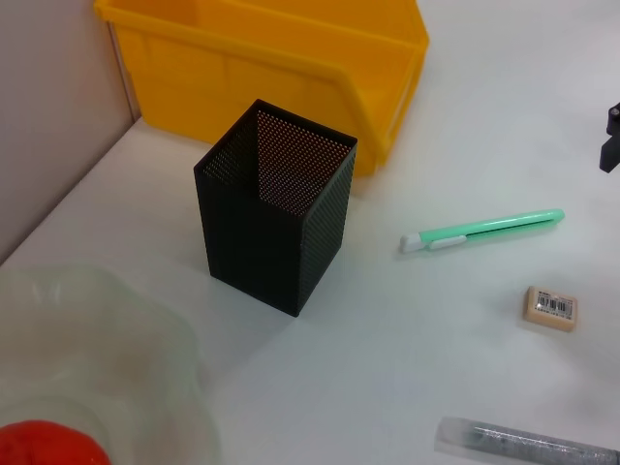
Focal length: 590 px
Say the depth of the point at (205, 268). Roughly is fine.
17 in
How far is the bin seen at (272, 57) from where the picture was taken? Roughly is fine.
15 in
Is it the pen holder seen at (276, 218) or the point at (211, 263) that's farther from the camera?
The point at (211, 263)
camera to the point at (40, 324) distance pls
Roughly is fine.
14 in
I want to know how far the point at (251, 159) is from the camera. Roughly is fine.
16 in
